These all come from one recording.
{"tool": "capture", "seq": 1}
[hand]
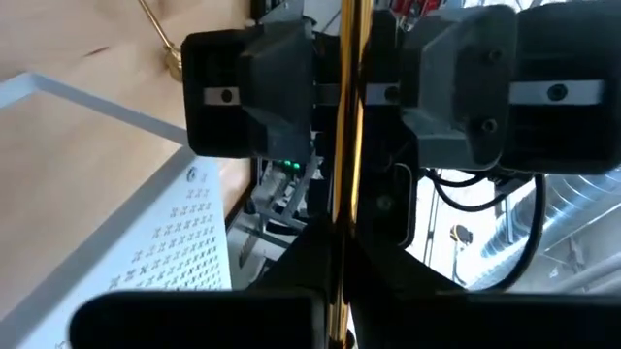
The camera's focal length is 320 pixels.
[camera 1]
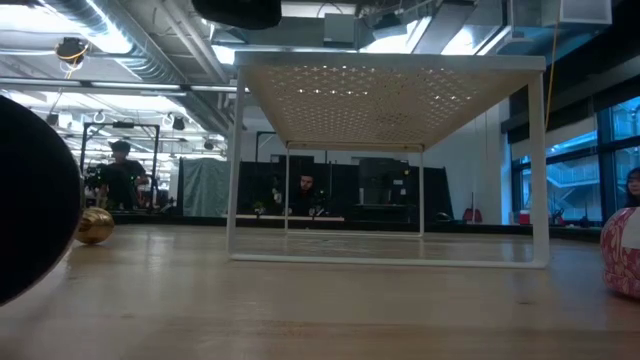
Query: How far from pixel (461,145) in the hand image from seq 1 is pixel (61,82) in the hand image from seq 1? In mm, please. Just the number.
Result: 283
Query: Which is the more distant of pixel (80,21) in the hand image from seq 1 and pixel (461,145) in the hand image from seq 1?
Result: pixel (80,21) in the hand image from seq 1
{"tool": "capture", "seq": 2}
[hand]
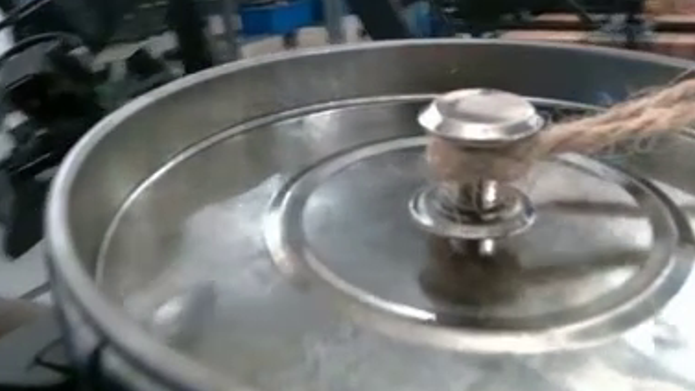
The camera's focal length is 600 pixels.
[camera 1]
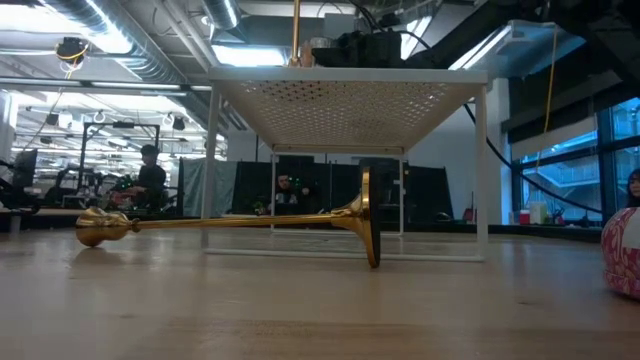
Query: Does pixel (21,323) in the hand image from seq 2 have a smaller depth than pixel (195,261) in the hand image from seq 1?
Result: no
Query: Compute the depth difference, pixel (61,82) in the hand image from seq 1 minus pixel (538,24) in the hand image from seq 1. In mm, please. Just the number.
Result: 111
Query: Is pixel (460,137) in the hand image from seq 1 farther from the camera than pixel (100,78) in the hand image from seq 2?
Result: no
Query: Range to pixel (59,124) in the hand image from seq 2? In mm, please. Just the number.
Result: 463
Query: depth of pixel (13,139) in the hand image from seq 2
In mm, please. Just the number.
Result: 471
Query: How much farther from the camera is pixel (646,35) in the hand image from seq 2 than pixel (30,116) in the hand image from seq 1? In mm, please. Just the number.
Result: 1373
